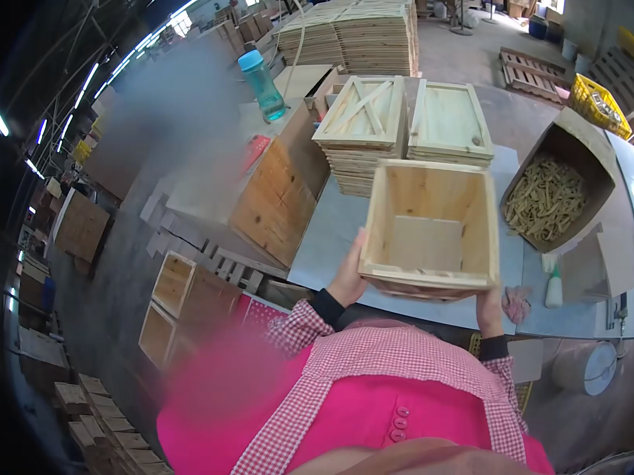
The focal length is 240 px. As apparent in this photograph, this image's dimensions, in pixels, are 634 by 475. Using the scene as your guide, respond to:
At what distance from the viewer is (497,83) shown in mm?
1746

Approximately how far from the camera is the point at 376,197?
0.439 m

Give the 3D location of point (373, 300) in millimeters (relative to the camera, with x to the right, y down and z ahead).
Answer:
(166, 190, 696)

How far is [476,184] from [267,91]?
63.9cm

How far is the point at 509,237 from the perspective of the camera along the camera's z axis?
0.647 m

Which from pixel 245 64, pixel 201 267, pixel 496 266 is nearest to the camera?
pixel 496 266

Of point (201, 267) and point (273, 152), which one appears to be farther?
point (201, 267)

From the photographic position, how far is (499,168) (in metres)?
0.782

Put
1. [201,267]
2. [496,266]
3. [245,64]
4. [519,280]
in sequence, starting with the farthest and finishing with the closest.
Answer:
[201,267] > [519,280] > [245,64] > [496,266]

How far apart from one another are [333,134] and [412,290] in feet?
1.563

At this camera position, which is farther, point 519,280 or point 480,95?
point 480,95

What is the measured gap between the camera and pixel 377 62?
4.349ft

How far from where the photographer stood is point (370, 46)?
1210mm

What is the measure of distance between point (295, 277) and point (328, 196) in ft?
1.117

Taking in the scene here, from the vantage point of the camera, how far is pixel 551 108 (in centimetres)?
80.3

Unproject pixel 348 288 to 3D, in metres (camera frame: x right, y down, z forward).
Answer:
(0.055, 0.090, 0.423)

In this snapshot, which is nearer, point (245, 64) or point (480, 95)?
point (245, 64)

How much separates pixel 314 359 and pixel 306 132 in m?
0.742

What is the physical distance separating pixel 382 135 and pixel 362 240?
0.347m

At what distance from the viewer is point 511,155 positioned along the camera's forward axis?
77.0 cm

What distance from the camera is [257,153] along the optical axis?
2.068 feet

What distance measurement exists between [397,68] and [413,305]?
1.525 m

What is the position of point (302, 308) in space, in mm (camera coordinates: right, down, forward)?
(-26, 124, 414)
